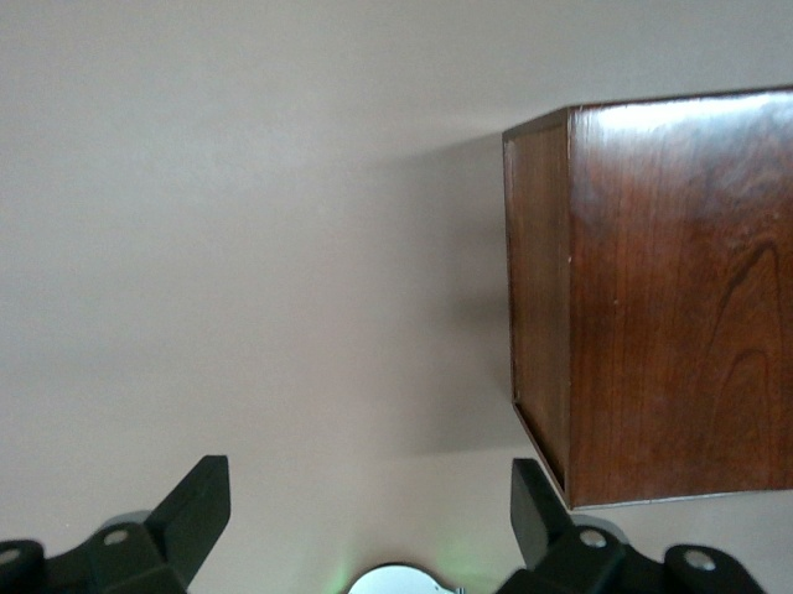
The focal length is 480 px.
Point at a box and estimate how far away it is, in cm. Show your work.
Position in the image: (669, 297)
Opposite edges: (646, 100), (662, 497)
Apparent span = √((662 - 646)² + (497 - 100)²) = 397 px
Actual span ≈ 33.8 cm
Distance = focal length · actual span / apparent span = 480 · 33.8 / 397 = 40.9 cm
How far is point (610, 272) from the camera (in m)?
0.377
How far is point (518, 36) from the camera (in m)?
0.528
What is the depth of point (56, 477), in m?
0.652
